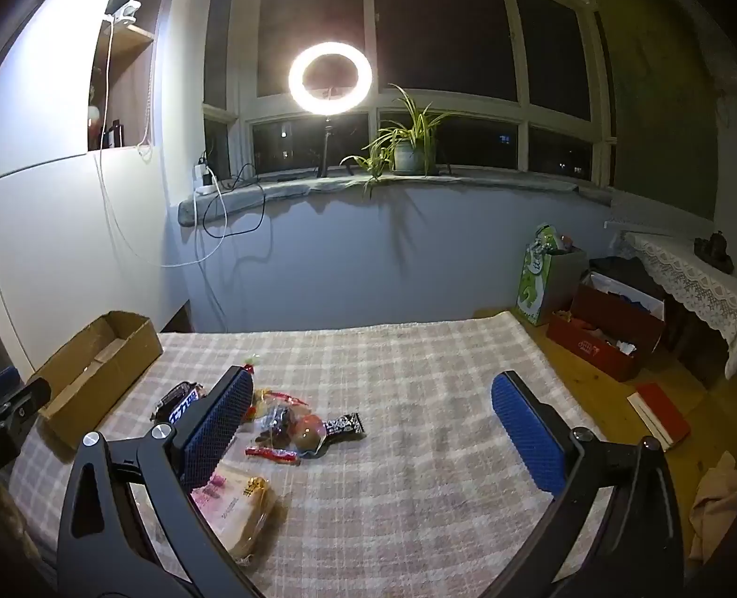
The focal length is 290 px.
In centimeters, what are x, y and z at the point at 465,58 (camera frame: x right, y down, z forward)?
(54.6, -134.2, 112.7)

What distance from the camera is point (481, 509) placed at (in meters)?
0.184

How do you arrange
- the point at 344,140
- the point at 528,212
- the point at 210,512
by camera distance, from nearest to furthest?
the point at 210,512 < the point at 528,212 < the point at 344,140

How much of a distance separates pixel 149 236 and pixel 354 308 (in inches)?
26.15

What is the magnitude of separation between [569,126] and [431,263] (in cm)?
154.1

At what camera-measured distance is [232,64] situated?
1.005 meters

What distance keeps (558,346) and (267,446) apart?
813 millimetres

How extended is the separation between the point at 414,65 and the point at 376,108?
0.347 metres

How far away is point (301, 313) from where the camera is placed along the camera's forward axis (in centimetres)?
89.6

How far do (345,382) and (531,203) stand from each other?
0.797m

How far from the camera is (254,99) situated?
1.153 m

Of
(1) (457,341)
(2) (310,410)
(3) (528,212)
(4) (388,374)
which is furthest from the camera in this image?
(3) (528,212)

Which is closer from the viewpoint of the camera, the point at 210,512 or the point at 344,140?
the point at 210,512

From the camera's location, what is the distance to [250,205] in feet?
2.405

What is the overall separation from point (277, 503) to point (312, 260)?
27.29 inches

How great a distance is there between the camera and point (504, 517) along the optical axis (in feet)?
0.563

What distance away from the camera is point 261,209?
2.446ft

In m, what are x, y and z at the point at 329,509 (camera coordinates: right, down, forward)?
(-0.033, 0.180, 0.198)

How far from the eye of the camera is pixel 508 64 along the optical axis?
113.0 centimetres

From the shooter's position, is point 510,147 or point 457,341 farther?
point 510,147

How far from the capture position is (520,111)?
1.257m

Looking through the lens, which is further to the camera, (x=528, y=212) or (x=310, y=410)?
(x=528, y=212)

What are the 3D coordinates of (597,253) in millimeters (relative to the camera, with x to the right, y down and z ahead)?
(895, -167, 859)
